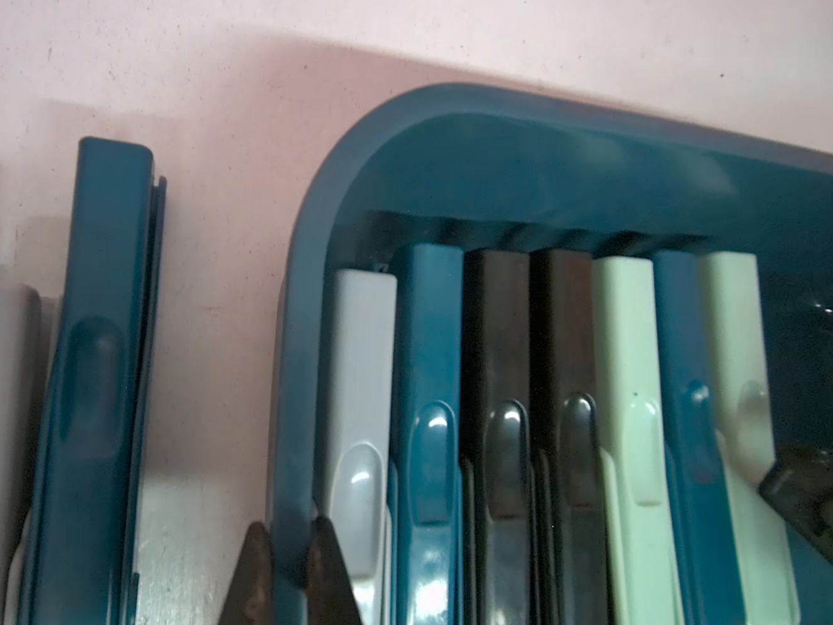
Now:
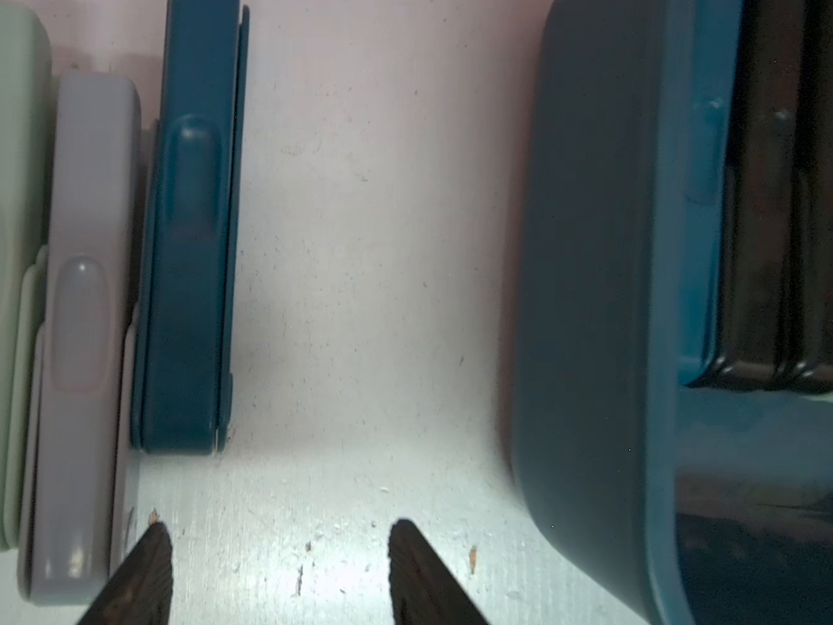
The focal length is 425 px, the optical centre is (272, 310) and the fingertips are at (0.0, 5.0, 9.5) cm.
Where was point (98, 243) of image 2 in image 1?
out of view
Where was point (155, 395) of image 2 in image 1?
out of view
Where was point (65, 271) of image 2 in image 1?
out of view
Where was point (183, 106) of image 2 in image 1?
[84, 303]
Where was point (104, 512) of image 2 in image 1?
out of view
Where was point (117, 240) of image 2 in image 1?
[2, 459]
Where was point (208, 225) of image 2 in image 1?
[109, 432]
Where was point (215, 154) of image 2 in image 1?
[118, 354]
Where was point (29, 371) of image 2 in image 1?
out of view
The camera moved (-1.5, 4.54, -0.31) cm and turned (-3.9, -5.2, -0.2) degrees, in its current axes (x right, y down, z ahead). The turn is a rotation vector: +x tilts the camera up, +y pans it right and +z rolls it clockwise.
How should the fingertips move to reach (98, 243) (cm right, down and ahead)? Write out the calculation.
In image 1: out of view, so can't triangulate
Depth by eye ≈ 11.5 cm
Right of the camera = (x − centre x) × depth ÷ focal length = (98 − 272) × 11.5 ÷ 425 = -4.7 cm
Down from the camera = (y − centre y) × depth ÷ focal length = (243 − 310) × 11.5 ÷ 425 = -1.8 cm
From the fingertips = (right, down, depth) − fingertips = (-4.7, -1.8, 11.5) − (0.0, 5.0, 9.5) = (-4.7, -6.8, 2.0) cm
If I closed now, would that point be between the fingertips? no
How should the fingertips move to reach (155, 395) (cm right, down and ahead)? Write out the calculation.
In image 1: out of view, so can't triangulate
Depth by eye ≈ 11.7 cm
Right of the camera = (x − centre x) × depth ÷ focal length = (155 − 272) × 11.7 ÷ 425 = -3.2 cm
Down from the camera = (y − centre y) × depth ÷ focal length = (395 − 310) × 11.7 ÷ 425 = 2.3 cm
From the fingertips = (right, down, depth) − fingertips = (-3.2, 2.3, 11.7) − (0.0, 5.0, 9.5) = (-3.2, -2.7, 2.2) cm
If I closed now, would that point be between the fingertips? no
